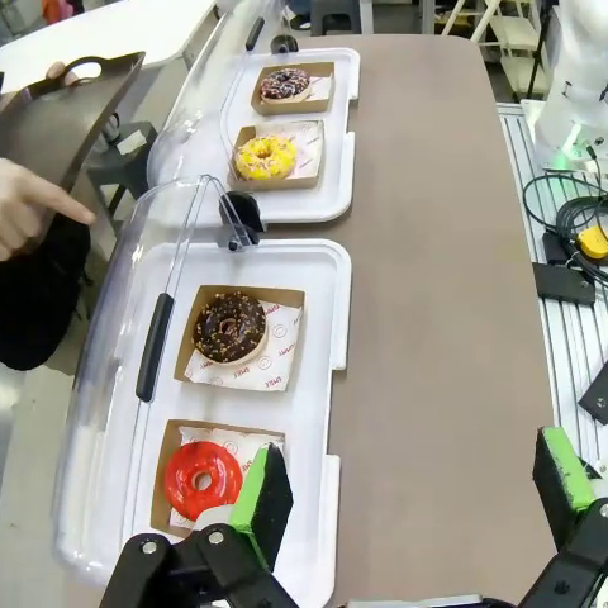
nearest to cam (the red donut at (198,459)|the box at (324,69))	red donut
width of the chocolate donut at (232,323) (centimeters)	9.2
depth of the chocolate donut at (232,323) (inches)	21.2
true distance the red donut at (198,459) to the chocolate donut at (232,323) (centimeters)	16.8
